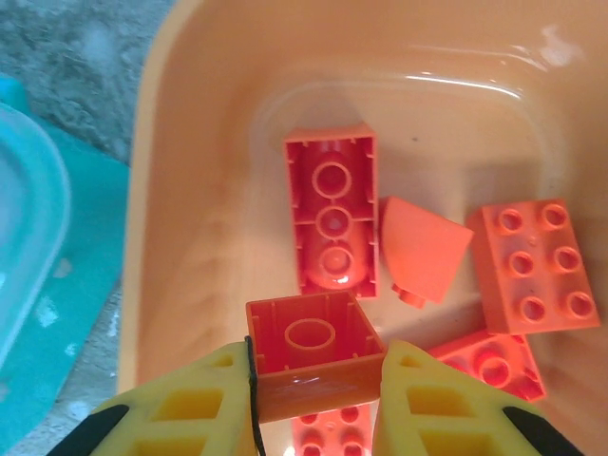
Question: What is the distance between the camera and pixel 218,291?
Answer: The depth is 16.4 cm.

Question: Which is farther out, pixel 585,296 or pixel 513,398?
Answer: I'd go with pixel 585,296.

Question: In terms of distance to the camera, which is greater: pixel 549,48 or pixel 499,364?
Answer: Farther: pixel 499,364

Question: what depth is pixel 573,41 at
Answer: It's about 11.4 cm away.

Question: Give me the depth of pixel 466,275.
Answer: Roughly 15.8 cm from the viewpoint.

